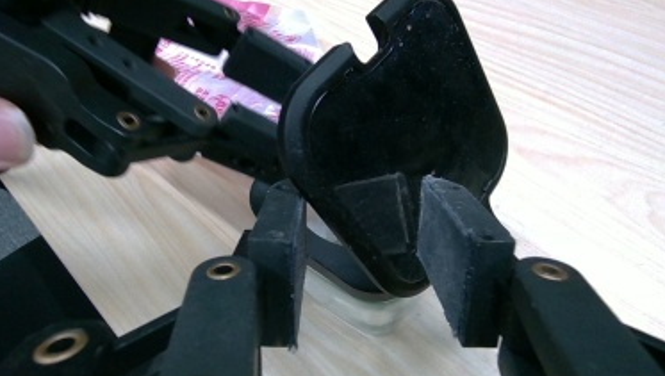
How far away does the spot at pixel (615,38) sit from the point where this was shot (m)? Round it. Around 0.30m.
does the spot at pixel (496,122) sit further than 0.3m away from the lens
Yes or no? No.
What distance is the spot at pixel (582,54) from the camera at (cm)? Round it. Around 29cm.
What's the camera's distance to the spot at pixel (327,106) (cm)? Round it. Around 10cm.
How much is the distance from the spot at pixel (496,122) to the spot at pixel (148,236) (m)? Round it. Around 0.21m.
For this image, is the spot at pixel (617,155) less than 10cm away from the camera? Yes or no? No.
